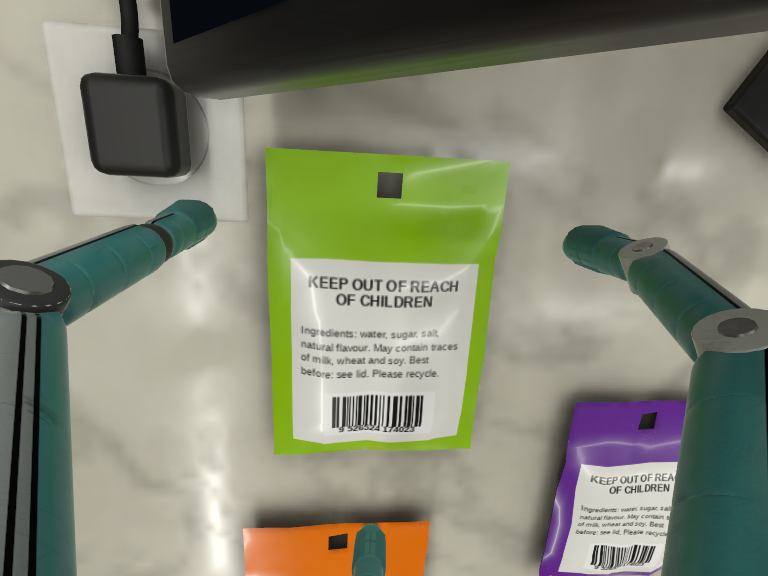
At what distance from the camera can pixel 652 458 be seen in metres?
0.265

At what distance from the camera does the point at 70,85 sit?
0.602 ft

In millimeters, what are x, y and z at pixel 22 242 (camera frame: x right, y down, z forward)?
(-176, -22, 202)

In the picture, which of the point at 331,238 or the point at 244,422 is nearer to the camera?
the point at 331,238

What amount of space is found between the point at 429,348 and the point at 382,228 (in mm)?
66

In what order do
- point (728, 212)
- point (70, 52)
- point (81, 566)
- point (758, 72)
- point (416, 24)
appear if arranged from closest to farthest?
point (416, 24) → point (70, 52) → point (758, 72) → point (728, 212) → point (81, 566)

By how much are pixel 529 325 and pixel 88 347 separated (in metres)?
0.243

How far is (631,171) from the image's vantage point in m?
0.221

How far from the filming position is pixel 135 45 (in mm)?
166

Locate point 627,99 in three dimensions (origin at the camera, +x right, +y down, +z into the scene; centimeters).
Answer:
(12.2, -9.5, 21.0)

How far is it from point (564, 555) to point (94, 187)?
0.352 metres

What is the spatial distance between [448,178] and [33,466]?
18.2 centimetres

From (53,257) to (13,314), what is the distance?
0.023 meters

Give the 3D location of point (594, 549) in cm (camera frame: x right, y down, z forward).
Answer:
(13.9, 17.3, 27.5)

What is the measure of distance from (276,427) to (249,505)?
71 millimetres

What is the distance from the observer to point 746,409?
61 mm

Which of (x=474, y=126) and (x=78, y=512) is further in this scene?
(x=78, y=512)

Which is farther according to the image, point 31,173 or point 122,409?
point 122,409

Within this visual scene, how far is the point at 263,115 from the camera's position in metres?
0.196

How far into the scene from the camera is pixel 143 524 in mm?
259

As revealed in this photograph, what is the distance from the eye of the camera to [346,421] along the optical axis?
0.221 meters

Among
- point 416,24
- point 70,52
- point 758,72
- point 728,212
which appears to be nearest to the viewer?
point 416,24

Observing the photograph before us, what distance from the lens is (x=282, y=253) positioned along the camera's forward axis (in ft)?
0.651
